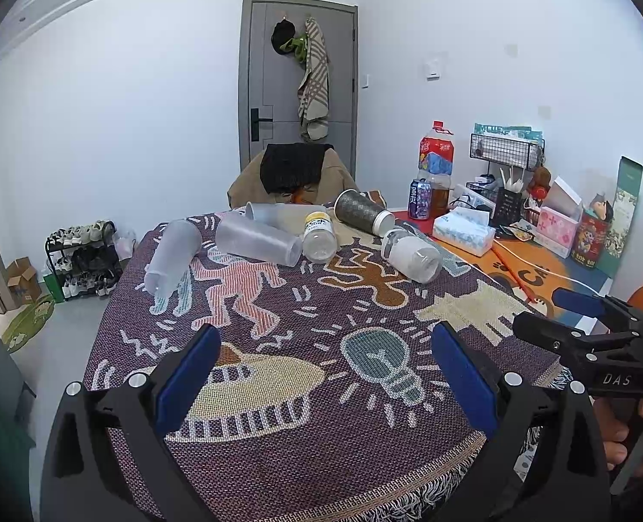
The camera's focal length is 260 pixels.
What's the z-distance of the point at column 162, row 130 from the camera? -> 138.5cm
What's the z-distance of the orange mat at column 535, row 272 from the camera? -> 46.7cm
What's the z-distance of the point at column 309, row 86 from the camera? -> 149.7cm
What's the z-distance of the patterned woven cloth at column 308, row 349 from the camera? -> 30.7cm
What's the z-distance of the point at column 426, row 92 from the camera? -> 111.5cm
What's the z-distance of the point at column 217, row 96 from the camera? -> 142.5cm
